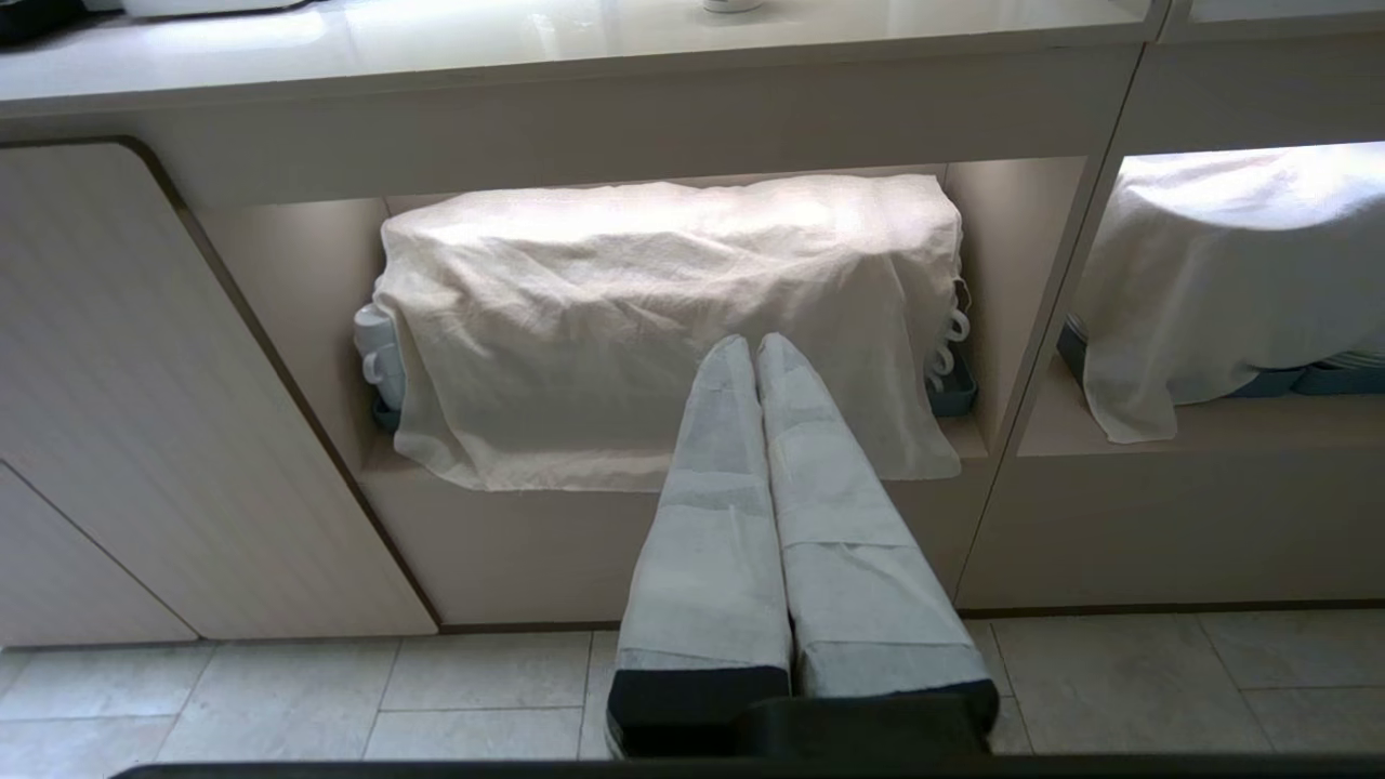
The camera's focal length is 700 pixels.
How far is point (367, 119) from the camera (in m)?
0.57
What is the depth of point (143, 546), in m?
0.98
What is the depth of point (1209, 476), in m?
0.89
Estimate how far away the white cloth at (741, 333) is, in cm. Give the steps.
Actual span ~ 67.6 cm
Opposite edges: (401, 348), (949, 324)
Span in pixels = sqrt((949 - 401)**2 + (348 - 324)**2) = 549 px
Distance from the camera = focal length * actual span / span in pixels = 700 * 67.6 / 549 = 86.2 cm
